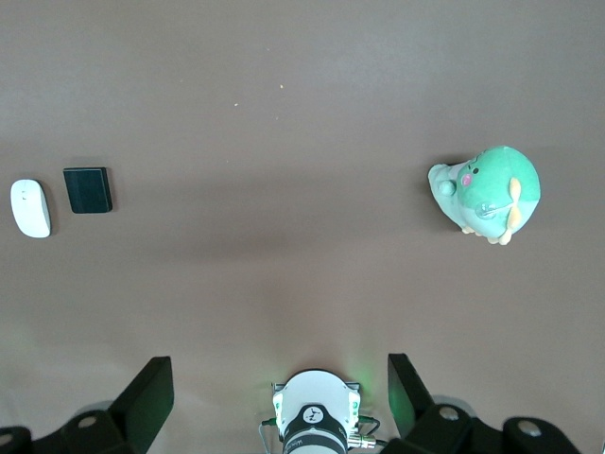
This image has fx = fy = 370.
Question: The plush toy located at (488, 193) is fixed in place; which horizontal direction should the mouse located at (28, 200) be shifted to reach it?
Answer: right

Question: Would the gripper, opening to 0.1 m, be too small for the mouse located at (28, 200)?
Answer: no

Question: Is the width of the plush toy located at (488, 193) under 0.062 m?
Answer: no

